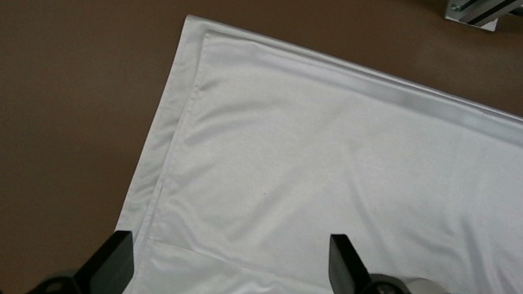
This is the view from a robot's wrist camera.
sideways alignment to the cloth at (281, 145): right 6cm
